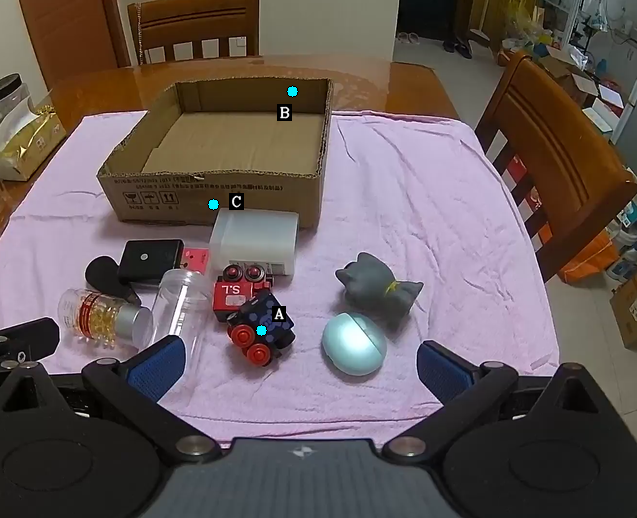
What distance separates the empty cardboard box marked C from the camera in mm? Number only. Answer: 372
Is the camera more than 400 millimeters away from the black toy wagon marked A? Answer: no
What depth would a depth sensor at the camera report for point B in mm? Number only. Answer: 508
